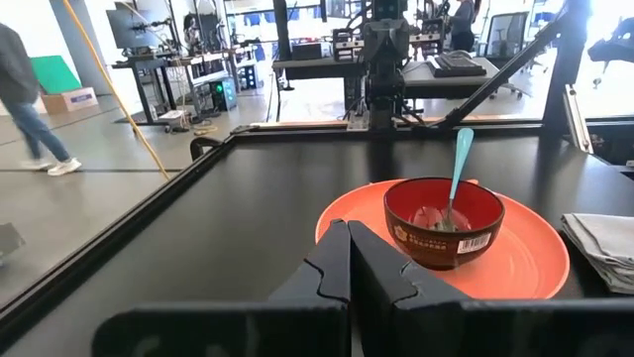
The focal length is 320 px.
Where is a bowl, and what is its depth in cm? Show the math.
Location: (441, 249)
Edge pixels: (386, 223), (500, 223)
Apparent span = 500 − 386 = 114 px
Real span ≈ 10.4 cm
Depth = focal length × real span ÷ apparent span = 320 × 10.4 ÷ 114 = 29.2 cm
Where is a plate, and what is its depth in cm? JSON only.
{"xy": [520, 269], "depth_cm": 31.6}
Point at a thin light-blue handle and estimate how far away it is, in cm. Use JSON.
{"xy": [466, 134], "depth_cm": 37.3}
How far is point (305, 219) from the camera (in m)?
0.458
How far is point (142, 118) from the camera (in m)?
4.717
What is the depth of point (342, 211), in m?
0.413
